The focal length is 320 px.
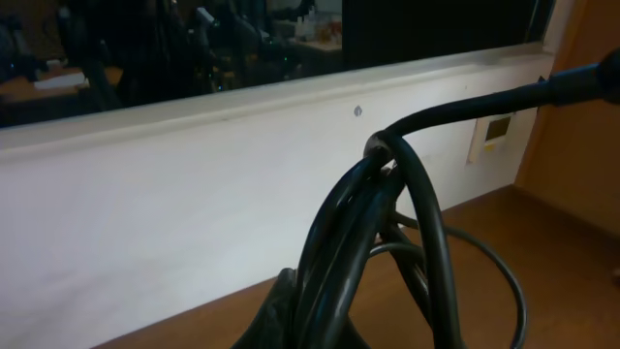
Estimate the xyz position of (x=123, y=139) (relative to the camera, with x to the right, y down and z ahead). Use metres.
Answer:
(-0.255, -0.049, 0.427)

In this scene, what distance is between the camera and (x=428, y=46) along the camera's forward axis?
2.274 feet

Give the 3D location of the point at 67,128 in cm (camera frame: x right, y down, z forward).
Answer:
(-31.8, -6.1, 40.6)

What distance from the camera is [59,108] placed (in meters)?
0.455

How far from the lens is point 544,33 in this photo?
78.6cm

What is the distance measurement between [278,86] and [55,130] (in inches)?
12.56

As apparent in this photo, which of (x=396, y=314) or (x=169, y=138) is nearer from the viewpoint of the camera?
(x=169, y=138)

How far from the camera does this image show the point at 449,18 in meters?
0.688

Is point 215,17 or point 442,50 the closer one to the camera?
point 215,17

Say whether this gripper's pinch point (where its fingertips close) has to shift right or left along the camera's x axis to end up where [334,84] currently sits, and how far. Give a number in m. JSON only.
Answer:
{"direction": "right", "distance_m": 0.044}

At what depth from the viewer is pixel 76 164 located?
0.414 m

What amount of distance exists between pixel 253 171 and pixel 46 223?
29.7 centimetres

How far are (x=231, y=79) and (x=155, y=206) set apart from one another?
0.817 feet

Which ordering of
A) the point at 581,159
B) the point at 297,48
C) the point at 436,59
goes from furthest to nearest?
the point at 581,159 → the point at 436,59 → the point at 297,48

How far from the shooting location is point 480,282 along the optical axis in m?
0.637

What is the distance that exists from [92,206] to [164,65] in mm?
239

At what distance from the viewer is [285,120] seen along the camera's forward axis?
0.522 meters

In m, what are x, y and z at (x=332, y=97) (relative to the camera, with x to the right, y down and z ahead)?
(0.039, -0.135, 0.548)

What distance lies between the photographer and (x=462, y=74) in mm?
658

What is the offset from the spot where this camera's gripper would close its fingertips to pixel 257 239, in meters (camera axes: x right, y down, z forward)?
(-0.102, 0.091, 0.510)

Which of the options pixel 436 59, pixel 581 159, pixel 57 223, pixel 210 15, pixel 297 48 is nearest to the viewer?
pixel 57 223

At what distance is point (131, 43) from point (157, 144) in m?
0.165

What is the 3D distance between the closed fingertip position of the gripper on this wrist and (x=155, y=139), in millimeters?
421

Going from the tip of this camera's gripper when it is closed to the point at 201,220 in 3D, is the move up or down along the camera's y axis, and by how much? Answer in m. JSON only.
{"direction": "down", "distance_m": 0.043}

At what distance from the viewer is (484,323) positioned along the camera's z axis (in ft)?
1.834

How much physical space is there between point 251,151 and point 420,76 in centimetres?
36.6

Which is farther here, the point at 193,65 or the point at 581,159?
the point at 581,159
